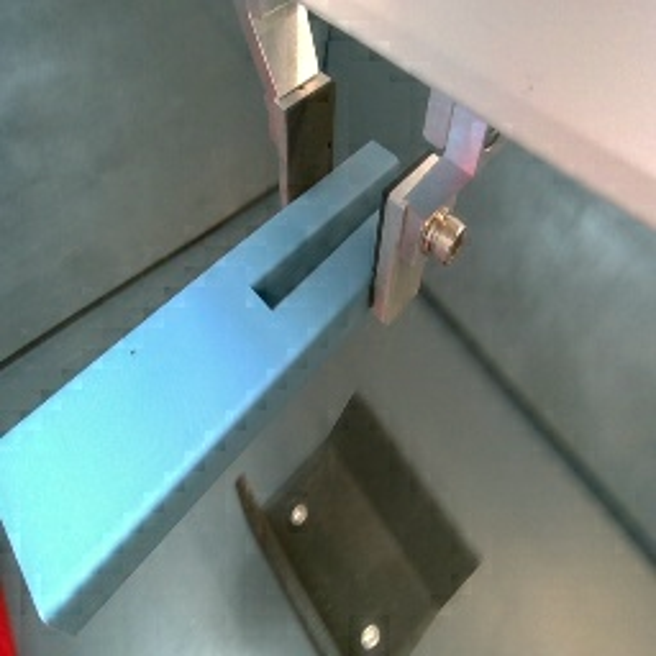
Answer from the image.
Prompt: Let me know how far beyond the spot at (319, 634) the spot at (577, 372) sits along the viewing direction. Answer in inches.
Response: 4.1

Prompt: What's the z-distance of the spot at (472, 47) from the camera, in inches?
Response: 2.6

Prompt: Is the spot at (377, 595) nearer the camera than the spot at (131, 198), or is it the reverse?
Response: spot at (377, 595)

